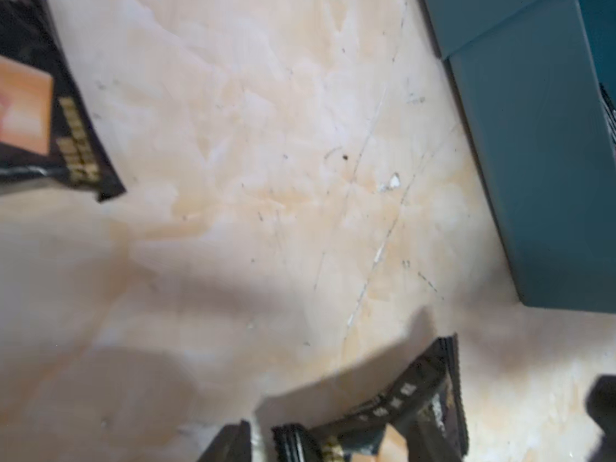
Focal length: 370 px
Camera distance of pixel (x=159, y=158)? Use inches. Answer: 4.5 in.
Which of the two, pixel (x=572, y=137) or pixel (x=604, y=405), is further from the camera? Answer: Pixel (x=572, y=137).
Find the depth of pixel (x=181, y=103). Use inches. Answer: 4.7 in.
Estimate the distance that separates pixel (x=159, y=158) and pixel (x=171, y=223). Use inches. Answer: 0.7 in.
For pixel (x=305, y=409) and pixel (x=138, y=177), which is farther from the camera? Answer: Pixel (x=305, y=409).
